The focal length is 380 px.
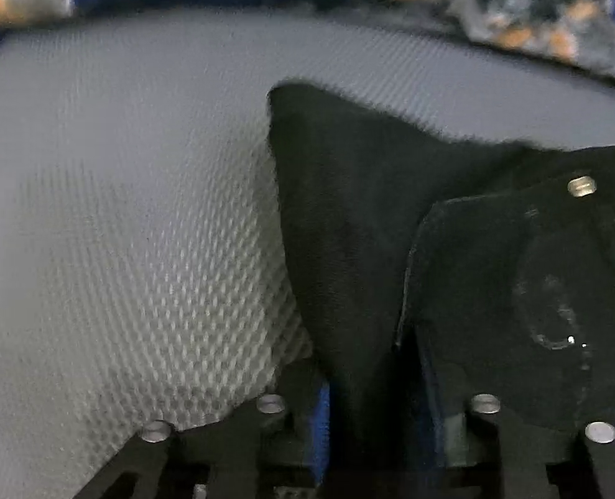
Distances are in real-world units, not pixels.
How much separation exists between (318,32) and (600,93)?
0.27 meters

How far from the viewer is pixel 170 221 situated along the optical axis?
0.565ft

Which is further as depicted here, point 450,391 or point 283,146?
point 283,146

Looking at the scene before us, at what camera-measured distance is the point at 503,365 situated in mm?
122

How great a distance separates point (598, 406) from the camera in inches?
4.37

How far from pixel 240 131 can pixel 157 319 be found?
108 mm

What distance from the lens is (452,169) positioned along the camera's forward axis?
14.5cm

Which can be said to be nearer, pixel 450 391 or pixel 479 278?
pixel 450 391

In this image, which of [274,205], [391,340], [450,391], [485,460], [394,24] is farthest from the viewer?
[394,24]

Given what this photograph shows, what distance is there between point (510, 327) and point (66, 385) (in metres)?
0.18

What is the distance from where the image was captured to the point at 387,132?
14.6 cm

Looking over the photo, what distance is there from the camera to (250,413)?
0.268 feet

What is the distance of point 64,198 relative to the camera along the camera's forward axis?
174mm

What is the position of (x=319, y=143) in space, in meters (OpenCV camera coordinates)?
(0.004, -0.039, 0.137)

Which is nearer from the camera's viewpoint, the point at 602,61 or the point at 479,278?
the point at 479,278

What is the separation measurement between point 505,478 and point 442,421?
2.2 cm

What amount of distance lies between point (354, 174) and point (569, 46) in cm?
26.0

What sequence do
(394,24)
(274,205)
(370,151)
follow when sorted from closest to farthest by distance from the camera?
(370,151) → (274,205) → (394,24)

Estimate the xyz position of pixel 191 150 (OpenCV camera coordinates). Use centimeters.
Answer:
(-6.3, -5.1, 19.2)

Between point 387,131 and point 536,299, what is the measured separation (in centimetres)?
9.1

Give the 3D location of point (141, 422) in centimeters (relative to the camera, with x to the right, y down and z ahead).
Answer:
(-6.8, 6.8, 13.0)

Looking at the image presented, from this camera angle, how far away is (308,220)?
127mm

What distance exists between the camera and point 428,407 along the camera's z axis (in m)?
0.08
